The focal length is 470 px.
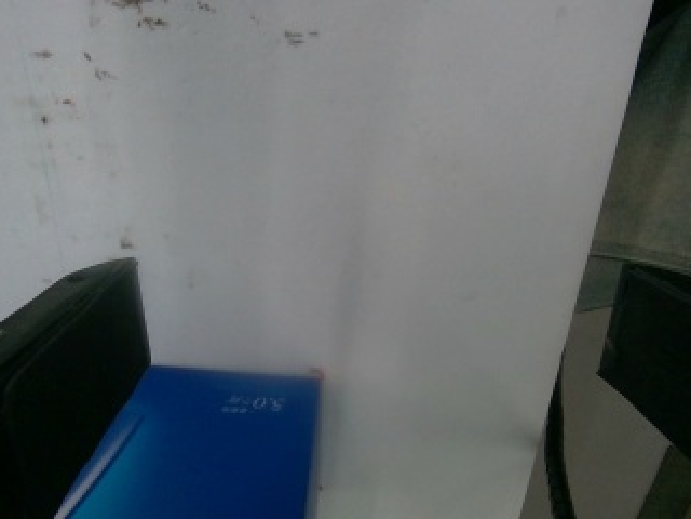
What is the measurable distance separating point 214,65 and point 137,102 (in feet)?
0.15

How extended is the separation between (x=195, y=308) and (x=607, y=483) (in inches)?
52.22

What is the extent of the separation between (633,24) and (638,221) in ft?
0.59

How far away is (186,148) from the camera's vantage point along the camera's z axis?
242 millimetres

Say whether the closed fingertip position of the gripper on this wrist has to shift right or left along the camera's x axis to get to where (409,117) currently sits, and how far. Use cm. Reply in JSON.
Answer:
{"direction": "right", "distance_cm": 2.7}

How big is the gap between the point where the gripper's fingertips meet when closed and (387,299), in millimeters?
160

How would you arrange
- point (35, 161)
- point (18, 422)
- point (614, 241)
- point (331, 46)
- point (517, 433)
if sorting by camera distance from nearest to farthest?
point (18, 422) < point (331, 46) < point (35, 161) < point (517, 433) < point (614, 241)

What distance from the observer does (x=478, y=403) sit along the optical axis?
11.73 inches

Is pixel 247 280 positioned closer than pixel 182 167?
No

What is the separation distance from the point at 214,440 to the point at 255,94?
17.5 cm

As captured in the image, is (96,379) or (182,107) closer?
(96,379)

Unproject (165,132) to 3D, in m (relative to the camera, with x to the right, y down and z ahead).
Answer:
(-0.094, -0.066, 0.239)

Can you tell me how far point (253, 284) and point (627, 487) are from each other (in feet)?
4.44

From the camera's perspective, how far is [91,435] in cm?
7.5

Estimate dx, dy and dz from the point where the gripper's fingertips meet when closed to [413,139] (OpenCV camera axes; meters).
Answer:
(0.029, -0.068, 0.126)

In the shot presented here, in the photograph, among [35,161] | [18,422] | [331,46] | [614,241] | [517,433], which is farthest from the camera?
[614,241]

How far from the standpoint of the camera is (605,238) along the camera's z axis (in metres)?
0.36

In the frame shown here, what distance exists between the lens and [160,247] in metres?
0.26

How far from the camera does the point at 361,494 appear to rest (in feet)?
1.07

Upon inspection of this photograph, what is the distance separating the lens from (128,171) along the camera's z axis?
24.7 cm

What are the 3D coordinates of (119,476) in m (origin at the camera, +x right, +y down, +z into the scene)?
(-0.103, 0.099, 0.208)

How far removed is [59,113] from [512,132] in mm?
233

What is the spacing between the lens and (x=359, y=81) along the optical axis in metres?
0.23

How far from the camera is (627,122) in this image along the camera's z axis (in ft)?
1.19

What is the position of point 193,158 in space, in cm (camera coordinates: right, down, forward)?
(-8.1, -5.3, 24.4)

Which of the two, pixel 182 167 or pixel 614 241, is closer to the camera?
pixel 182 167

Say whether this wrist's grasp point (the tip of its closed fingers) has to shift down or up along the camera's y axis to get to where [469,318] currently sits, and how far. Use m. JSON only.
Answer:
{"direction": "down", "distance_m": 0.027}
